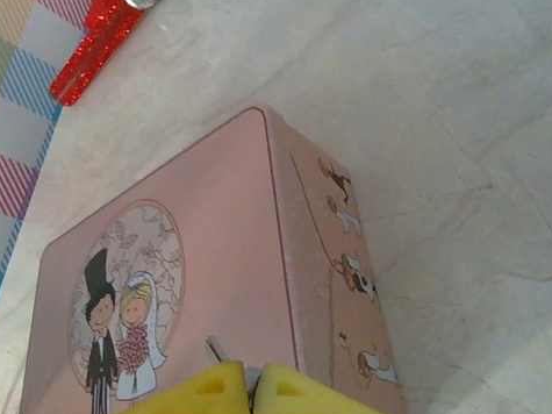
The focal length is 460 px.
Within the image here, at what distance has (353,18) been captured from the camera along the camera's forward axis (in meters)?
0.35

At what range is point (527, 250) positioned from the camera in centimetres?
22.1

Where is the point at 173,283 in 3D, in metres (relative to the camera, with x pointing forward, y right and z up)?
(0.241, -0.055, -0.041)

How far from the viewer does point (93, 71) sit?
624 millimetres

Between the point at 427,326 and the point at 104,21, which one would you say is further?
the point at 104,21

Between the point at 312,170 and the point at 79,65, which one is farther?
the point at 79,65

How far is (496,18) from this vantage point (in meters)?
0.27

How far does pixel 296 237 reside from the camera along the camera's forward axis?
20.6cm

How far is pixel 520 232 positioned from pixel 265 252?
12.3 centimetres

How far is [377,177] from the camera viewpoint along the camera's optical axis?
28.6 centimetres

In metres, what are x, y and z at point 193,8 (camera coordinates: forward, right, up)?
(0.513, -0.094, 0.224)

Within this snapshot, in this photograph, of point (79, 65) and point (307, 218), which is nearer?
point (307, 218)

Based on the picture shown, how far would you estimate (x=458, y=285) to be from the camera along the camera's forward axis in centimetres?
23.4

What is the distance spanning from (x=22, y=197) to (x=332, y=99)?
58.7 cm

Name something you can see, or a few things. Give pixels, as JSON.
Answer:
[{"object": "key", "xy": [217, 348]}]

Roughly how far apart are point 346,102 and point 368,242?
0.343ft

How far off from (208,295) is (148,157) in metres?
0.28

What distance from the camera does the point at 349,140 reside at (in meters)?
0.31
